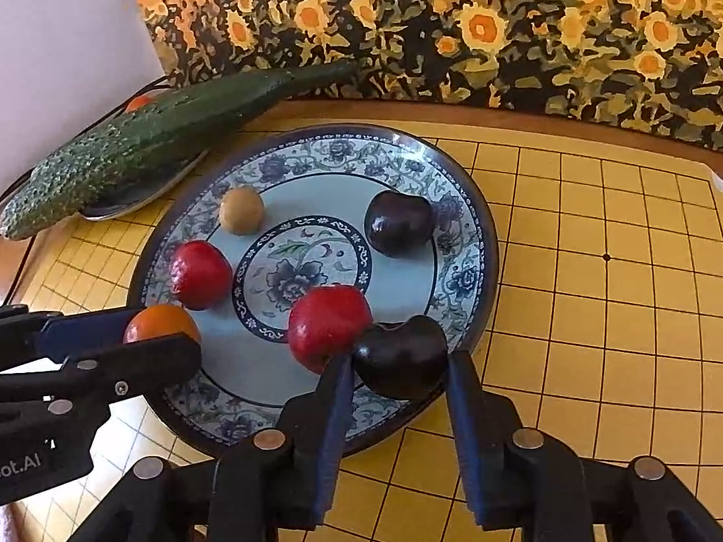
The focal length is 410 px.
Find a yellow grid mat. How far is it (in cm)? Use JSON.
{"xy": [611, 315], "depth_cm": 15.3}
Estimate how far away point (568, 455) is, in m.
0.070
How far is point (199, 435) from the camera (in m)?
0.129
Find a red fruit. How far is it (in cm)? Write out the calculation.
Position in the image: (329, 326)
Edge pixels: (290, 351), (361, 293)
Apparent size = √((361 - 290)² + (351 - 293)²) = 92 px
Real size ≈ 3.3 cm
Depth = focal length × real size / apparent size = 410 × 3.3 / 92 = 14.7 cm
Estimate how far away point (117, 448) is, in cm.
14.2
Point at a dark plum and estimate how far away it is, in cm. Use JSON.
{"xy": [401, 355], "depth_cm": 11.3}
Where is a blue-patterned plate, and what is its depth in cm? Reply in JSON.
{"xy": [467, 224], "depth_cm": 17.2}
